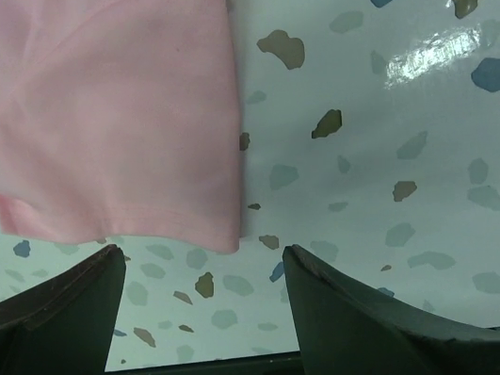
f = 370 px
(1) how much further does the gripper need to advance to be level with the pink cloth at (80, 93)
A: 35 millimeters
B: 77 millimeters
C: 16 millimeters
Solution: B
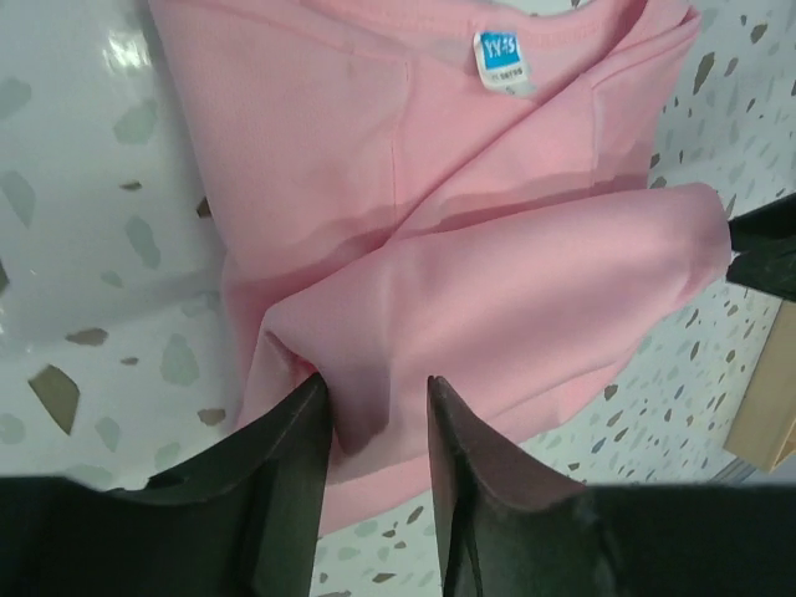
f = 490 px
(2) how much further does the gripper need to advance to be level with the pink cloth at (421, 224)
A: 835 millimeters
B: 79 millimeters
C: 174 millimeters
D: 381 millimeters
Solution: B
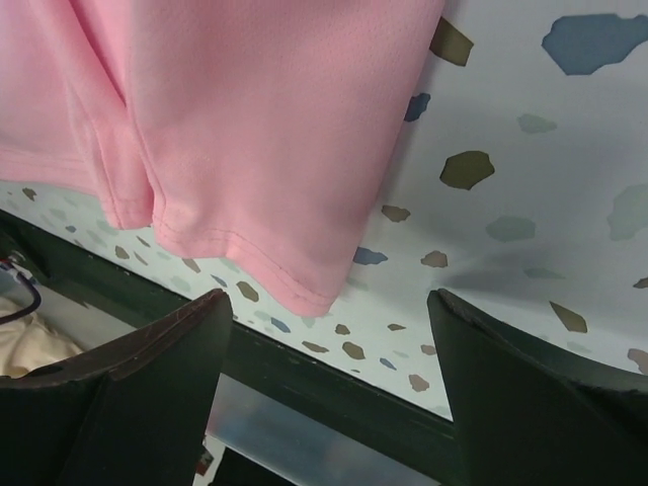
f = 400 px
(3) how much further does the gripper need to advance to be level with the pink cloth at (235, 124)
A: 135 millimeters
B: 19 millimeters
C: 36 millimeters
D: 70 millimeters
Solution: C
